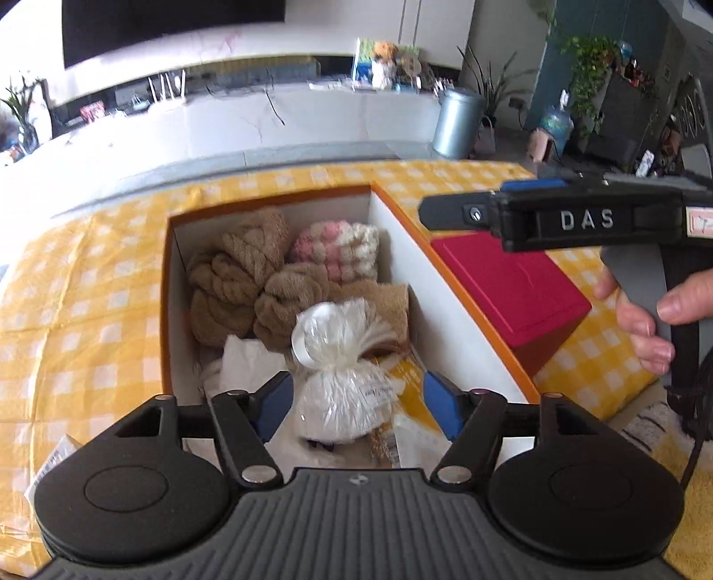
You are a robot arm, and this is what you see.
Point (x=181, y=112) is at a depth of one hundred twenty-five centimetres.
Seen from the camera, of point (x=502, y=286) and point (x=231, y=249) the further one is point (x=231, y=249).
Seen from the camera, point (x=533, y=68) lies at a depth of one hundred eighty-five centimetres.
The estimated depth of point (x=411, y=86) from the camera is one hundred sixty-seven centimetres.
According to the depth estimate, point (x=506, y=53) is one hundred seventy-two centimetres from the camera.
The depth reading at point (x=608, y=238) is nine centimetres.
